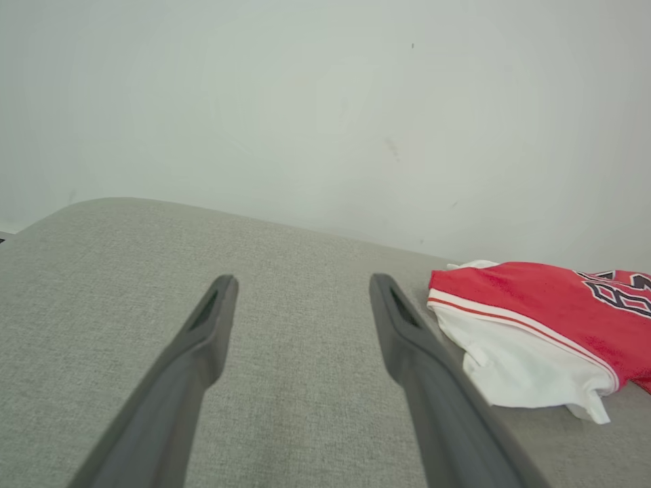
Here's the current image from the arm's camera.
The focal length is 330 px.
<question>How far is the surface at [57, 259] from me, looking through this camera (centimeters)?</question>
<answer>26.1 cm</answer>
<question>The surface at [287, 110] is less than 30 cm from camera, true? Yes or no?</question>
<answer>no</answer>
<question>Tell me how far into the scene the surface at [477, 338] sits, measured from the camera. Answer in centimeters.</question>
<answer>25.5 cm</answer>
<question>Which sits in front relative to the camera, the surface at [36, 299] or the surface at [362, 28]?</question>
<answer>the surface at [36, 299]</answer>
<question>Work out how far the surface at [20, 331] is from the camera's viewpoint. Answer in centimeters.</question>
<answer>19.3 cm</answer>
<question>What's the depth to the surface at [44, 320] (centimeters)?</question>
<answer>20.4 cm</answer>
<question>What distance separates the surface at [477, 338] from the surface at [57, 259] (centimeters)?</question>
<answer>34.1 cm</answer>
